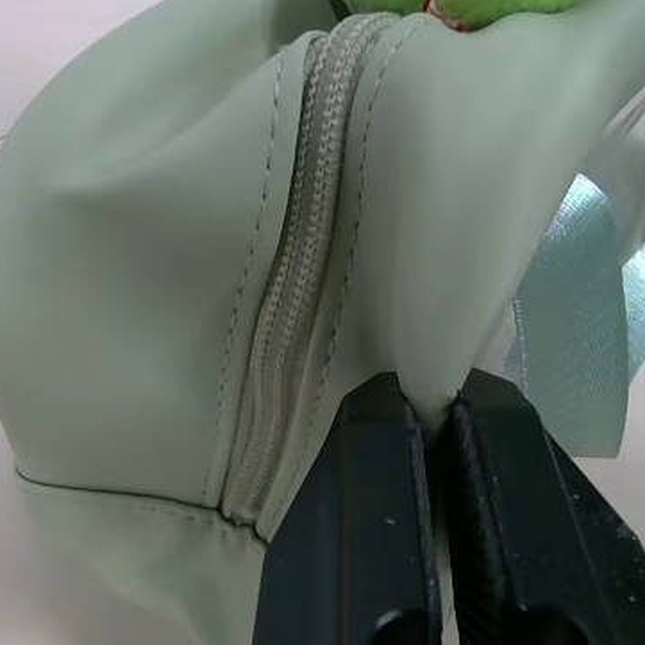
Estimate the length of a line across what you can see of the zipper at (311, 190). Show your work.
True size ≈ 8.3 cm
Edge pixels: (228, 514), (357, 16)
Apparent size = sqrt((357 - 228)^2 + (514 - 16)^2) = 514 px
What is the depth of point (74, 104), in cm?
10.5
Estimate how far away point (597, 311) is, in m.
0.129
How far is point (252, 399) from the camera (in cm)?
11.1
